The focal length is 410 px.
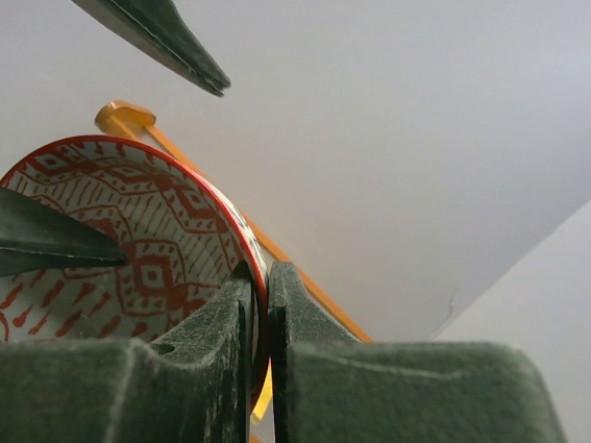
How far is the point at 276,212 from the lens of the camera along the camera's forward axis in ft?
1.987

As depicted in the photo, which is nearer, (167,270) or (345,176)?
(167,270)

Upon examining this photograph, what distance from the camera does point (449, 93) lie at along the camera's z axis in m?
0.571

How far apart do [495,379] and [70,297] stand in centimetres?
17.8

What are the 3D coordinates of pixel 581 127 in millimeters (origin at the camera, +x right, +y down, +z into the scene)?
(402, -132, 582)

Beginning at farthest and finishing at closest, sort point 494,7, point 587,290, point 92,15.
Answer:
point 494,7 → point 587,290 → point 92,15

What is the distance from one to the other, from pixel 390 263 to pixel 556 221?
0.827 ft

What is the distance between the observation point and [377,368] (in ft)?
0.110

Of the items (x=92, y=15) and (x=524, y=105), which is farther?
(x=524, y=105)

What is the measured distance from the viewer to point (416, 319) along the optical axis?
64.9cm

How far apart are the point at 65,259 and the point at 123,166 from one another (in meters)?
0.038

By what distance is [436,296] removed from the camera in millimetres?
641

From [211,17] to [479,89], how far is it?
381mm

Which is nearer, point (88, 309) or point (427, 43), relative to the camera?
point (88, 309)

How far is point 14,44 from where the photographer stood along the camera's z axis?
54.4 cm

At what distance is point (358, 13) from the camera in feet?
1.786

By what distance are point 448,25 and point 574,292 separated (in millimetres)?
379

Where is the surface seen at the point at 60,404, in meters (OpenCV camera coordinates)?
(-0.018, 0.014, 0.031)

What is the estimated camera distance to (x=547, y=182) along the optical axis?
602 mm

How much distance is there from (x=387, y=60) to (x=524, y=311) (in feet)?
1.260

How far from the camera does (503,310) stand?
22.99 inches

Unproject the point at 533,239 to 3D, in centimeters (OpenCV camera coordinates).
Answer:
(35.6, 2.7, 62.1)

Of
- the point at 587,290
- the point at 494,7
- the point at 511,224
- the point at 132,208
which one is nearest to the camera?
the point at 132,208
